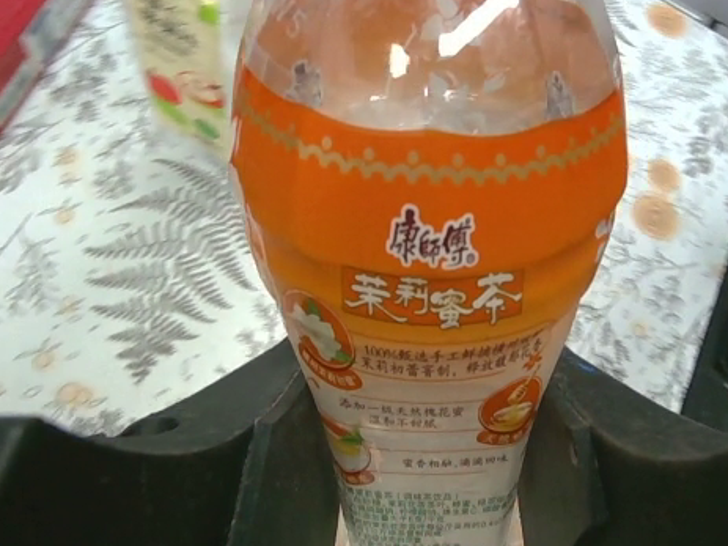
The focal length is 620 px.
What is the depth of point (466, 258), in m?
0.069
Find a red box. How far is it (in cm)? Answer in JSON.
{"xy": [14, 14], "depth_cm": 36.9}
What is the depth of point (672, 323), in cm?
43.8
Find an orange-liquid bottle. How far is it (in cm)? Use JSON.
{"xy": [433, 172], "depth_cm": 6.6}
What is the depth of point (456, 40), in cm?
6.7
